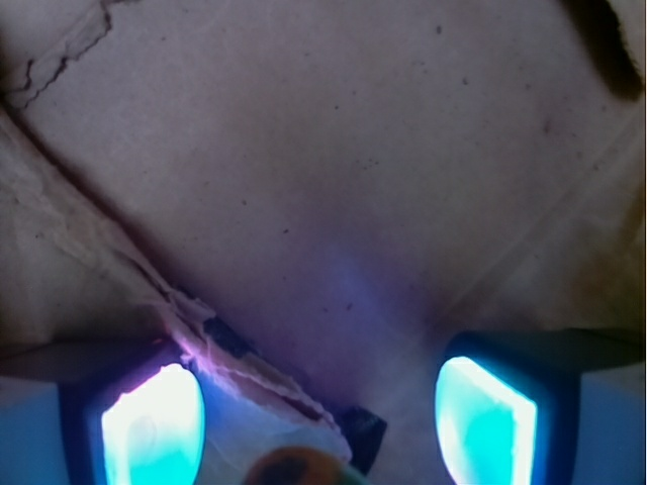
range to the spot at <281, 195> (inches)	3
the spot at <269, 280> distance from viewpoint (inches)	3
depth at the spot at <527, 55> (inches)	3
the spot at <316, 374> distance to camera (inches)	3
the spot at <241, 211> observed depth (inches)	3
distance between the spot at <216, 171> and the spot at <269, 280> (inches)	1
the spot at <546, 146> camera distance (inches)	3
